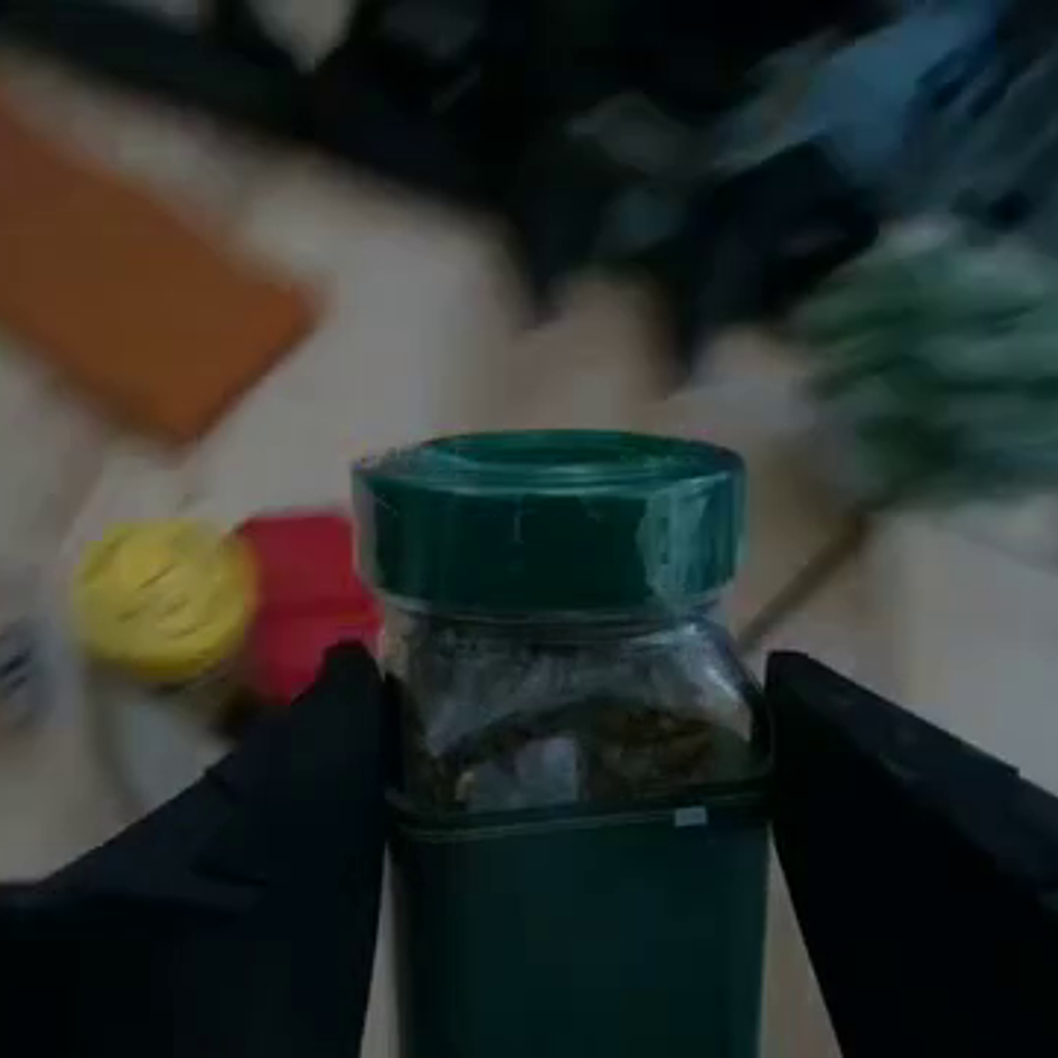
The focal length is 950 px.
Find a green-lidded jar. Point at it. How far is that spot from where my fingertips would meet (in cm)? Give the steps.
Where the fingertips would meet: at (582, 695), depth ≈ 10.9 cm
Green-lidded jar: at (548, 542), depth ≈ 8.8 cm
Ahead = object depth - fingertip depth = 8.8 - 10.9 = -2.1 cm
Right of the fingertips ≈ -0.5 cm
Down from the fingertips ≈ -1.8 cm
Total distance = sqrt(ahead^2 + right^2 + down^2) = sqrt((-2.1)^2 + (-0.5)^2 + (-1.8)^2) = 2.8 cm
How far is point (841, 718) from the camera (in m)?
0.09
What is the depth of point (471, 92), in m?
0.28
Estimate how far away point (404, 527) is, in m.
0.09
